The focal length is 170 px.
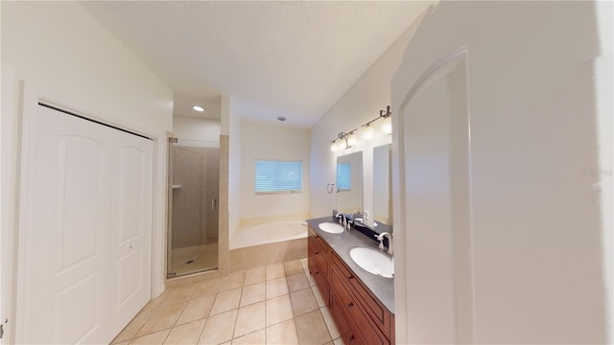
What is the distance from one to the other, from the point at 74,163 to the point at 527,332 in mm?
2092

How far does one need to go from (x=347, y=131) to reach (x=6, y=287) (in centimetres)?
263

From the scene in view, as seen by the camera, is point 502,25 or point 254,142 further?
point 254,142

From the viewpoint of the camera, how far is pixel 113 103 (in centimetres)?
139

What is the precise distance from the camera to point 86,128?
4.03 feet

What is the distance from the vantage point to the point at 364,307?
109 cm

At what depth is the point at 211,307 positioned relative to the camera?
5.96ft

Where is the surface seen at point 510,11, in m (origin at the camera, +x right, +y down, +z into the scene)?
(0.29, -0.23, 0.25)

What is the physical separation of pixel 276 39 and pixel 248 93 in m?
0.97

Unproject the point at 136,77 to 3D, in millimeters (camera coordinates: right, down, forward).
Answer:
(-1604, -899, 1613)

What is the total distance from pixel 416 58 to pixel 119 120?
6.89 ft

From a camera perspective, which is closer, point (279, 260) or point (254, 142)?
point (279, 260)

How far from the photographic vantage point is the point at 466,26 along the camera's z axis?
1.01ft

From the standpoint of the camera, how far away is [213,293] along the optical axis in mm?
2010

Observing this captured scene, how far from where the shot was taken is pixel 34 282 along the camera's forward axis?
956 mm

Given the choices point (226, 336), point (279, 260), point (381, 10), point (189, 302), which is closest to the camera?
point (381, 10)

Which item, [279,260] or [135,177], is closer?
[135,177]

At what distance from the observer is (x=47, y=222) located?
102 cm

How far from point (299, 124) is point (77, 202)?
2857 millimetres

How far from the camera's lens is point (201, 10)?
3.87 ft

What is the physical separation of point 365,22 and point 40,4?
1954mm

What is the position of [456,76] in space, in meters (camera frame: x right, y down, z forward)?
(0.29, -0.19, 0.34)

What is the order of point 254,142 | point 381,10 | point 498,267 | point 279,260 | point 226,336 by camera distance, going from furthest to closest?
point 254,142 → point 279,260 → point 226,336 → point 381,10 → point 498,267
